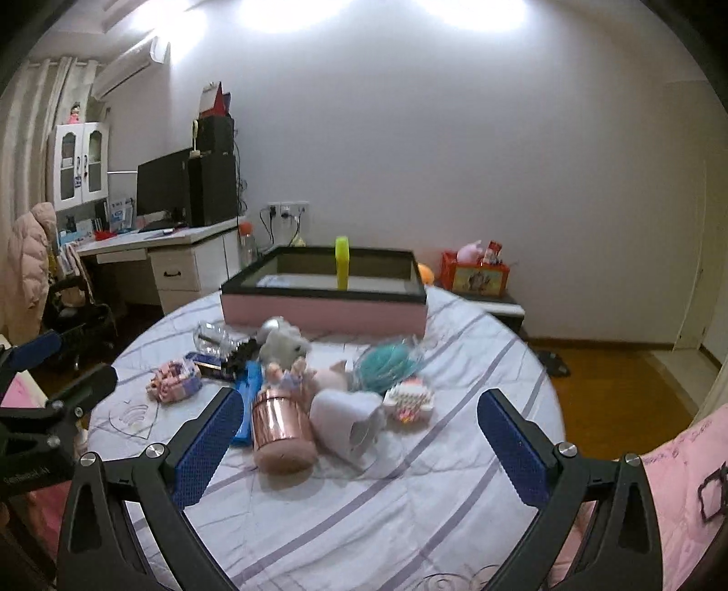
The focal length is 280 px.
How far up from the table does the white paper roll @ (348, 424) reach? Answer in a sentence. In this pose, the height of the white paper roll @ (348, 424) is 4.3 cm.
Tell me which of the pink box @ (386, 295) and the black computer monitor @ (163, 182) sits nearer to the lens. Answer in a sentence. Comparing the pink box @ (386, 295) and the black computer monitor @ (163, 182), the smaller distance from the camera belongs to the pink box.
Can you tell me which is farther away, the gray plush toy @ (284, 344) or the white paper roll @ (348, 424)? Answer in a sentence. Of the gray plush toy @ (284, 344) and the white paper roll @ (348, 424), the more distant from the viewpoint is the gray plush toy.
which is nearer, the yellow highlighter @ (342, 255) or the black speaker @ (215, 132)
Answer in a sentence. In the depth comparison of the yellow highlighter @ (342, 255) and the black speaker @ (215, 132), the closer one is the yellow highlighter.
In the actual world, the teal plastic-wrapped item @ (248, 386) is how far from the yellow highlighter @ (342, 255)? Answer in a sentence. In the real scene, the teal plastic-wrapped item @ (248, 386) and the yellow highlighter @ (342, 255) are separated by 22.4 cm, point to point.
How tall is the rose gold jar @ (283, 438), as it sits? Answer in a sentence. The rose gold jar @ (283, 438) rises 3.6 cm from the table.
